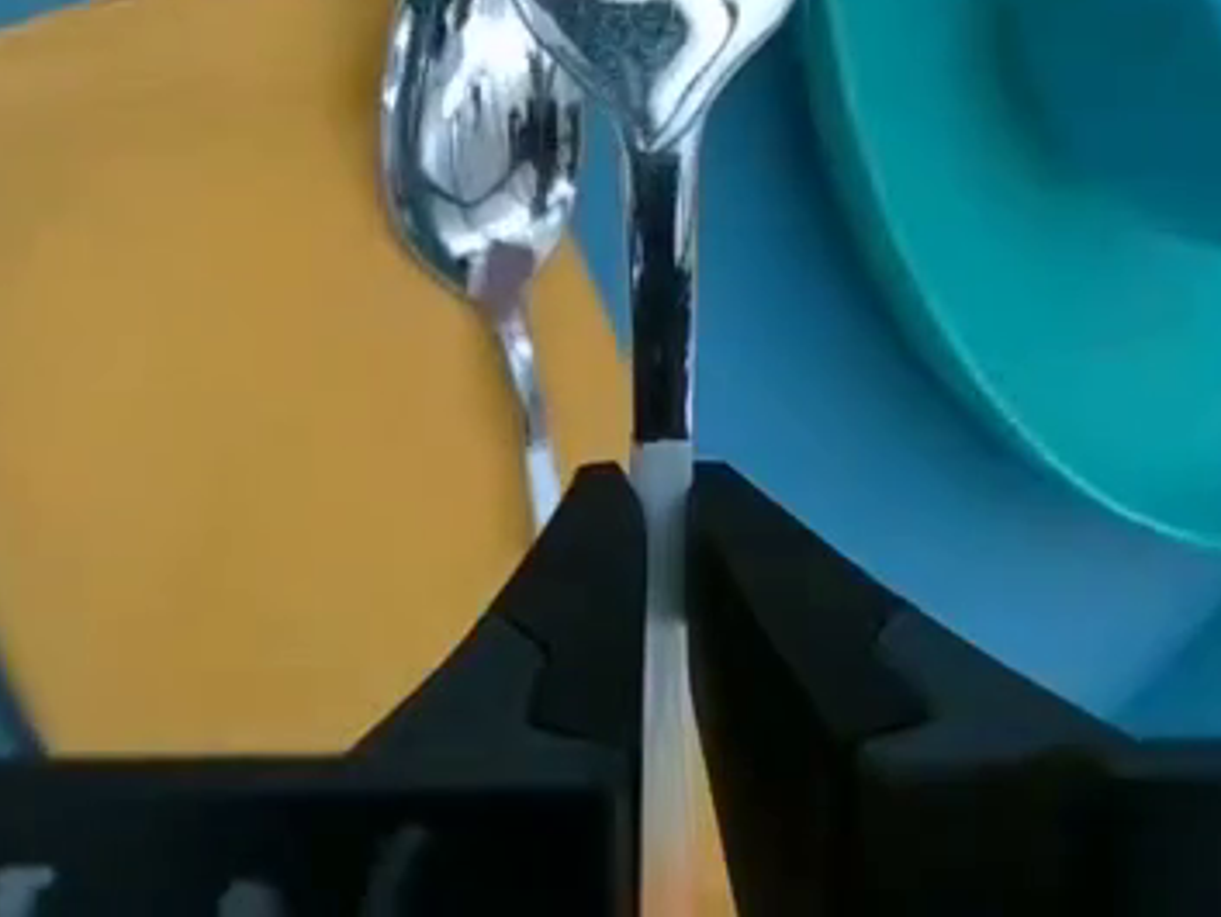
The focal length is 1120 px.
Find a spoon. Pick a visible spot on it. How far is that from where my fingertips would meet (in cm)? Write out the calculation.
Where the fingertips would meet: pixel (645, 502), depth ≈ 11.0 cm
Spoon: pixel (475, 91), depth ≈ 19.7 cm
Forward = object depth - fingertip depth = 19.7 - 11.0 = 8.7 cm
Right of the fingertips ≈ -2.2 cm
Down from the fingertips ≈ -5.7 cm
Straight-line distance = √(forward² + right² + down²) = √(8.7² + (-2.2)² + (-5.7)²) = 10.6 cm
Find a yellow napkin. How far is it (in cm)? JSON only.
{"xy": [191, 392], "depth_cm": 19.1}
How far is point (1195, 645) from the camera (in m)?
0.309
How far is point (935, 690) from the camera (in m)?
0.063
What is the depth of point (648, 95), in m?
0.093
